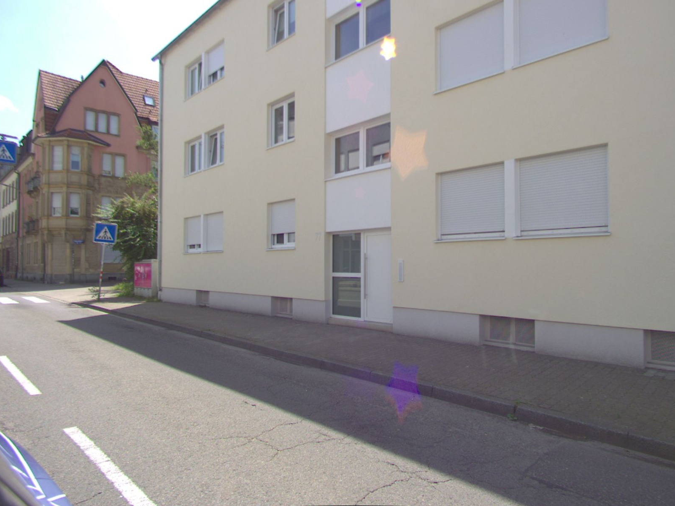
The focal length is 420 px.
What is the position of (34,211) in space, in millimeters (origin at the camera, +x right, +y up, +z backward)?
(-26493, 3509, -38161)

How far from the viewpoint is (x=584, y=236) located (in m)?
6.15

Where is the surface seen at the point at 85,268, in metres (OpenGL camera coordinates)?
(-19.28, -1.16, -33.26)

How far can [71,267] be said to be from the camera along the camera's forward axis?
107 ft

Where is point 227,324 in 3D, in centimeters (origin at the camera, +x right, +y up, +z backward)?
(-287, -181, -1122)

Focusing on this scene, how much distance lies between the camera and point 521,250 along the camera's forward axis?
22.0 ft

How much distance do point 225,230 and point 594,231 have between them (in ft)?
34.2

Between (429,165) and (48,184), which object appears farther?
(48,184)

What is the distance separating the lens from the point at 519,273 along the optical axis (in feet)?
22.1

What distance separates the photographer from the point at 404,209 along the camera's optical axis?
8.42 metres

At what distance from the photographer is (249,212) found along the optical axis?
12552 millimetres

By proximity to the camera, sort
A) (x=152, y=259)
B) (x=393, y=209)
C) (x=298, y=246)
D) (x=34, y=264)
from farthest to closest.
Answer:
(x=34, y=264)
(x=152, y=259)
(x=298, y=246)
(x=393, y=209)

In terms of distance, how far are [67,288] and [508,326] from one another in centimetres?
3140

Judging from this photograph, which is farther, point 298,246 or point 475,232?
point 298,246

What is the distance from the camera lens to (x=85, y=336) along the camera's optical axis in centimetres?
977

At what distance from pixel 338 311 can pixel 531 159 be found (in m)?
5.61

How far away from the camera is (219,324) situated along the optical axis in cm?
1117

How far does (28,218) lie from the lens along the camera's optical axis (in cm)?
4050

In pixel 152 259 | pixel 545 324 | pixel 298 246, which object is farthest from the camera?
pixel 152 259

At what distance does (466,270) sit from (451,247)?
1.69 ft

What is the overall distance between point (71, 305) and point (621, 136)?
19.5m

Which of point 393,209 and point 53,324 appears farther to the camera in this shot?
point 53,324

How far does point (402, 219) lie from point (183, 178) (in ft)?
33.9
